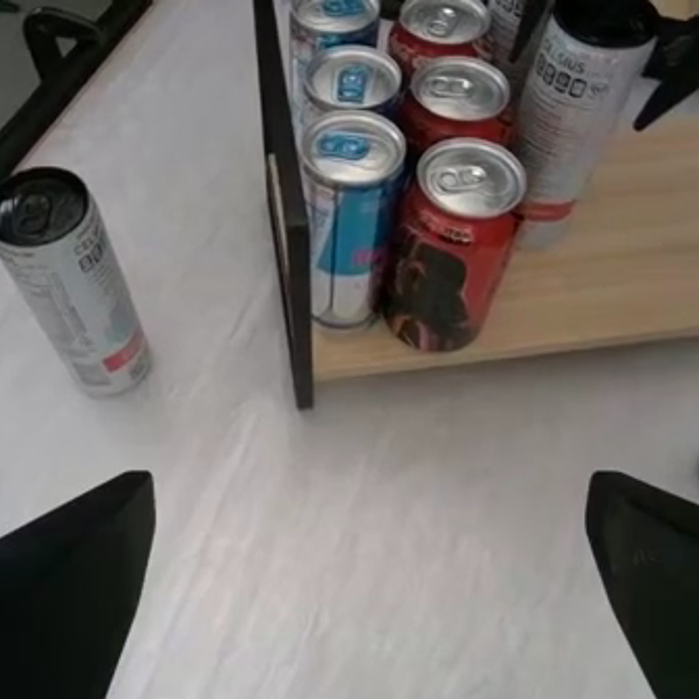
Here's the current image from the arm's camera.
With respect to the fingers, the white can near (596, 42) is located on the right.
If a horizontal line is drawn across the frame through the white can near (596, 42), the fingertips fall below it.
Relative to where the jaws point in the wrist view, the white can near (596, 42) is 10.1 centimeters up.
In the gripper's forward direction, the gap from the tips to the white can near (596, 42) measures 27.8 centimeters.
